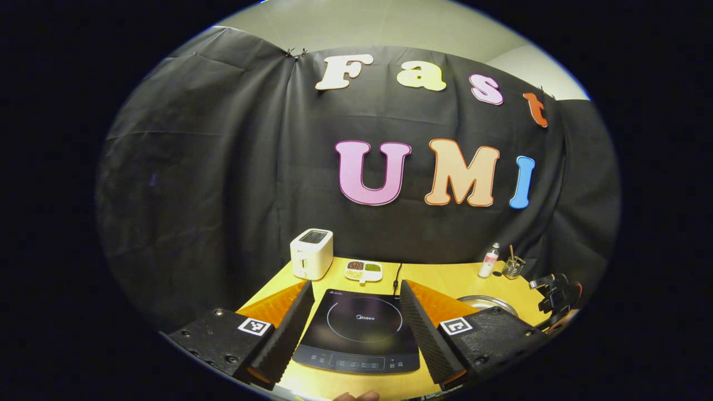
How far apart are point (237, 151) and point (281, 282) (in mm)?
611

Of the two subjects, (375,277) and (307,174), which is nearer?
(375,277)

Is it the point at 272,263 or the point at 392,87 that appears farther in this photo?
the point at 272,263

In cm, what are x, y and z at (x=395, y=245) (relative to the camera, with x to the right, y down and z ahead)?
(17.1, 20.6, 75.9)

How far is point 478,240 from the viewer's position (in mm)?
686

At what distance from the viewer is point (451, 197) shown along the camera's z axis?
67.0cm

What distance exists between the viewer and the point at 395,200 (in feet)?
2.366

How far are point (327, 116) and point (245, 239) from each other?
72.8 cm

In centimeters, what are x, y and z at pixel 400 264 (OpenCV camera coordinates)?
(19.7, 31.5, 75.8)

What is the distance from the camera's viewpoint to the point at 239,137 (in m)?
0.580

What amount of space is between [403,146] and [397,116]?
153 mm

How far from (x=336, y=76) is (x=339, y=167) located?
21.74 inches

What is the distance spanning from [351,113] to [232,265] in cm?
91.5

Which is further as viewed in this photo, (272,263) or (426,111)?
(272,263)

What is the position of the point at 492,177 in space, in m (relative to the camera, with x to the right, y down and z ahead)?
(0.587, -0.131, 0.605)

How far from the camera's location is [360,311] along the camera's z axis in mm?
402

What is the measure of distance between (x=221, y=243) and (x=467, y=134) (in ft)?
3.722

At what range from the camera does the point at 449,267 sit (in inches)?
28.20

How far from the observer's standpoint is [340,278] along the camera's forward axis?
635 mm

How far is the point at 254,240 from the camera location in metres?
0.714

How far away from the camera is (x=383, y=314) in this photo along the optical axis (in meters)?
0.389
